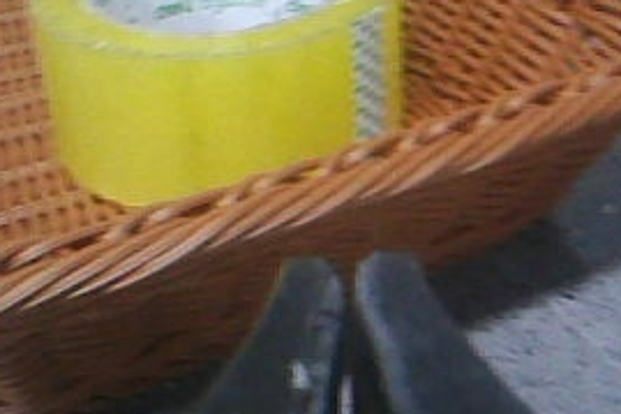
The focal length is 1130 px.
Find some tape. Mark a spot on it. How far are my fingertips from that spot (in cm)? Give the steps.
Where the fingertips would meet: pixel (334, 393), depth ≈ 11.6 cm
Tape: pixel (215, 47), depth ≈ 29.2 cm
Forward = object depth − fingertip depth = 29.2 − 11.6 = 17.6 cm
Right of the fingertips ≈ -3.1 cm
Down from the fingertips ≈ -3.9 cm
Straight-line distance = √(forward² + right² + down²) = √(17.6² + (-3.1)² + (-3.9)²) = 18.3 cm
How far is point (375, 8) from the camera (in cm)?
31.3
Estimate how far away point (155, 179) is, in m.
0.31
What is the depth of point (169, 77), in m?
0.29
